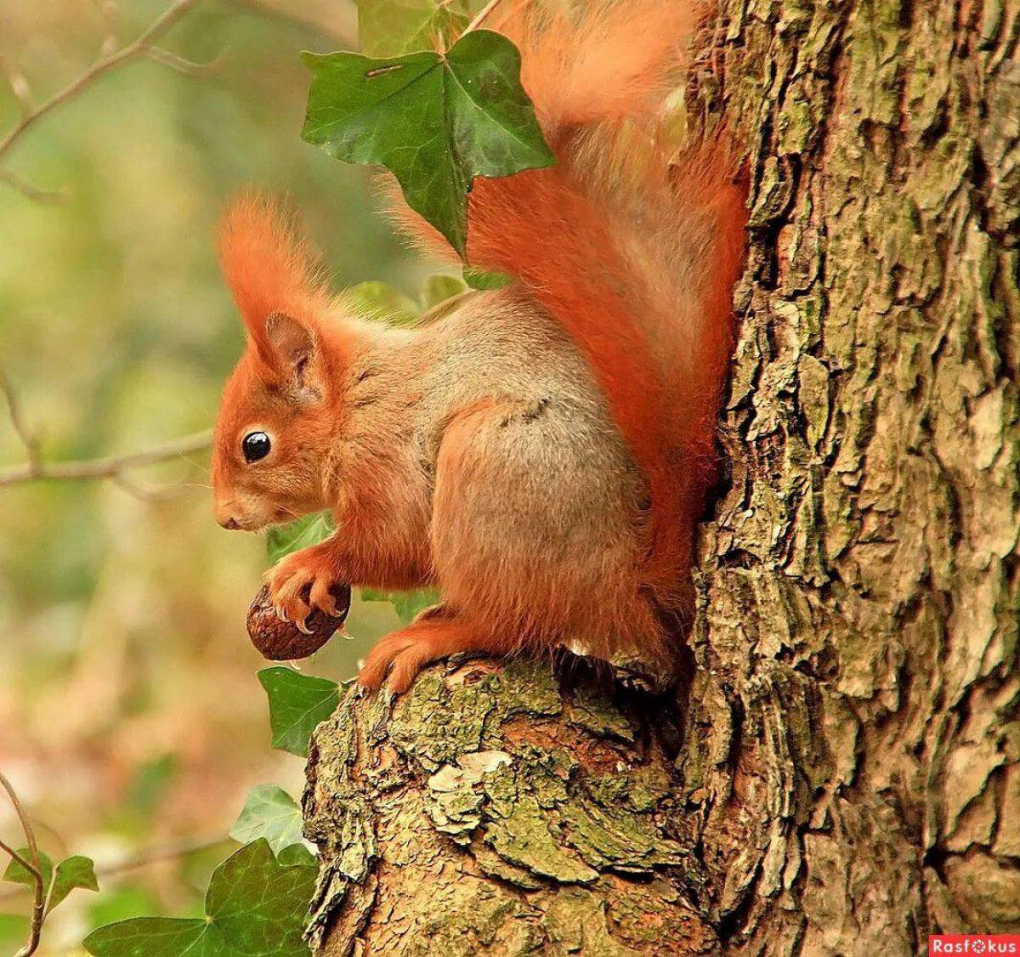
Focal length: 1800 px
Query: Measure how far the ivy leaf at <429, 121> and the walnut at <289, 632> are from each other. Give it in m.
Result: Approx. 0.187 m.
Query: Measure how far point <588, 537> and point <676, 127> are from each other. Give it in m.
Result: Approx. 0.132 m.
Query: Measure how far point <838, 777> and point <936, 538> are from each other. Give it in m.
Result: Approx. 0.068 m.
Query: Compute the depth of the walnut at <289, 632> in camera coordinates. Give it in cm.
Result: Approx. 60.9 cm.
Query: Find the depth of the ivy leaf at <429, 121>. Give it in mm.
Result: Approx. 520 mm.
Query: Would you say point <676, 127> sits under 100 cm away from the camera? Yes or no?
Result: Yes.
